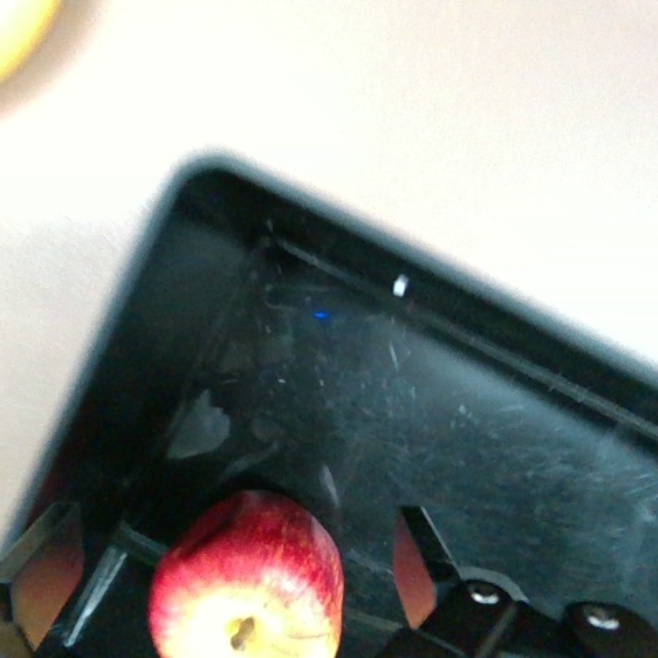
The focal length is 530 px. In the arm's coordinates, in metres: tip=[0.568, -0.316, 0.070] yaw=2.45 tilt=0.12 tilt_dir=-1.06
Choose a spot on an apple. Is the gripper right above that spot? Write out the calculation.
Apple: at (247, 596)
Spot straight below the gripper: (257, 491)
Offset right in the picture ≈ 0.001 m
Offset up in the picture ≈ -0.024 m
Picture right, in the arm's axes = (cos(yaw), sin(yaw)) = (cos(2.45), sin(2.45)) = (-0.770, 0.638)
Picture up, in the arm's axes = (-sin(yaw), cos(yaw)) = (-0.638, -0.770)
Move = offset right * picture right + offset up * picture up = 0.001 * (-0.770, 0.638) + (-0.024) * (-0.638, -0.770) = (0.015, 0.019) m
Target = tip + move = (0.568, -0.316) + (0.015, 0.019) = (0.583, -0.297) m
Length of the move = sqrt(0.015^2 + 0.019^2) = 0.024 m
Lined up (within 0.02 m)? 0.024 >= 0.02, so no
